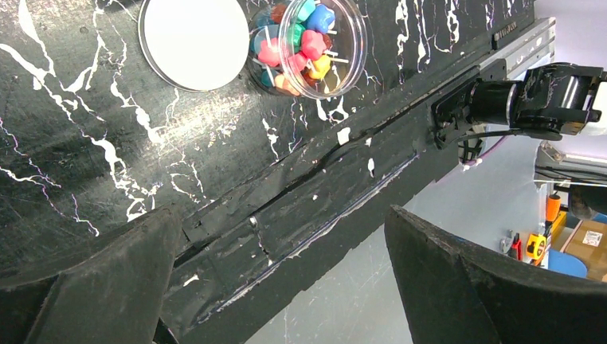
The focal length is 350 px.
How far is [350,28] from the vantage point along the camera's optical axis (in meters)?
0.287

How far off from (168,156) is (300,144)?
13.4 centimetres

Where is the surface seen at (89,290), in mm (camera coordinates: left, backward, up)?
(51, -79, -28)

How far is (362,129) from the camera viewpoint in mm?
405

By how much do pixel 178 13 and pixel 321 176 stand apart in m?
0.212

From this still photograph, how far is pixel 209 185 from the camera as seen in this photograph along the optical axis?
0.294 m

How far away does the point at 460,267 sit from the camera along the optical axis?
8.8 centimetres

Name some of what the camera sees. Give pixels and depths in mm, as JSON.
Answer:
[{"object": "jar", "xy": [358, 34], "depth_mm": 287}]

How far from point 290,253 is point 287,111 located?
5.89 inches

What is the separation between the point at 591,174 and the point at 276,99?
0.724m

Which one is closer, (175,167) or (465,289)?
(465,289)

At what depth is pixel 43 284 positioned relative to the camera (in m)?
0.063

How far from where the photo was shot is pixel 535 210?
811 mm

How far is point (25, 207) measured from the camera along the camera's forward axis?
214 mm

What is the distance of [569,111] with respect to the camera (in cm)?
40.6

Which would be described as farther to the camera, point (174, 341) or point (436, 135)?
point (436, 135)

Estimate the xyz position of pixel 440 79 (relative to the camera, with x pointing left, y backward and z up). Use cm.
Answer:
(-18.6, -47.6, 12.7)

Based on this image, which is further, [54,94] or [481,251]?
[54,94]
